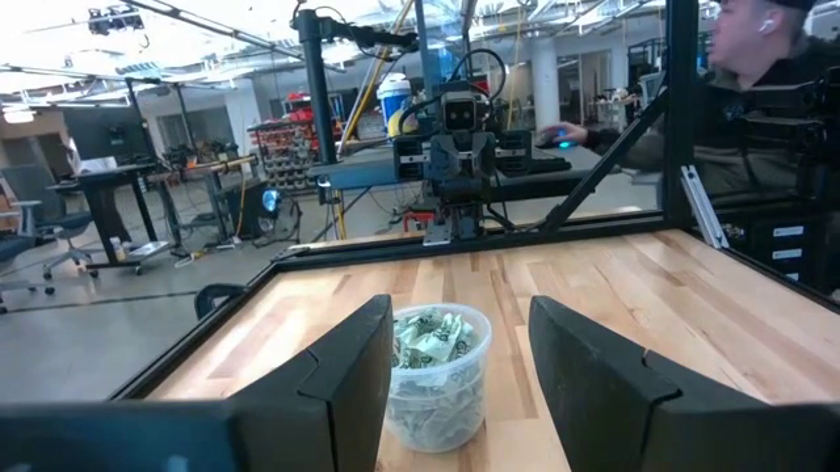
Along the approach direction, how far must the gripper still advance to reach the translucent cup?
Approximately 12.2cm.
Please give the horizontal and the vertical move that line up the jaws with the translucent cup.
0.3cm to the left / 12.9cm down.
